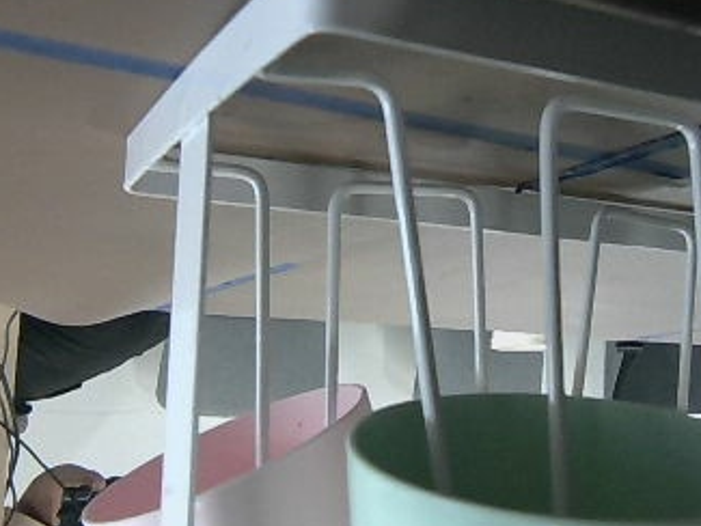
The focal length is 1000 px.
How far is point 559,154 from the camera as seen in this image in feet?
0.904

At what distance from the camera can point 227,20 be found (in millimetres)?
192

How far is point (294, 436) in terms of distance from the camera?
305 mm

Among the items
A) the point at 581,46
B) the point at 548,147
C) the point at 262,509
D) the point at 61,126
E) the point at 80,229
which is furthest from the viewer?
the point at 80,229

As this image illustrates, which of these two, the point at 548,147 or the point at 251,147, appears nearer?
the point at 548,147

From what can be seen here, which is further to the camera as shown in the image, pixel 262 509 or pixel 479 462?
pixel 262 509

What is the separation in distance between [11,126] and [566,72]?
152mm

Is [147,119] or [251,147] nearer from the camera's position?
[147,119]

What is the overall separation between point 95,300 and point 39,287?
0.148 feet

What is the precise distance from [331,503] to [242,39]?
0.371ft

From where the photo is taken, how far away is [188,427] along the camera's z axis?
0.198 metres

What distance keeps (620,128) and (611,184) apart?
5.7cm

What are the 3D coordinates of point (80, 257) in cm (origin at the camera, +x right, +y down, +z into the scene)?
(-11.5, -0.3, 44.6)

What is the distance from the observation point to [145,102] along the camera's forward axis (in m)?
0.241

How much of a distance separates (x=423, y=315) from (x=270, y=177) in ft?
0.350

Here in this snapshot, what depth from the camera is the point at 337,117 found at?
0.248 m

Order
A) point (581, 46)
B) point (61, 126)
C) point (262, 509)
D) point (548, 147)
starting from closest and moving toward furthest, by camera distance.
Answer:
point (581, 46) → point (548, 147) → point (262, 509) → point (61, 126)

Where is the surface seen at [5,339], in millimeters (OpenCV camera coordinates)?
(-384, 85, 1181)

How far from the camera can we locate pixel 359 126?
0.840 feet

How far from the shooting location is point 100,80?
22.6cm

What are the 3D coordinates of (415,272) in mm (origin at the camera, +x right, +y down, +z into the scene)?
(13, 2, 195)

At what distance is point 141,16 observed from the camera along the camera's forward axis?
191mm

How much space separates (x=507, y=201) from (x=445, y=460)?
0.147 m
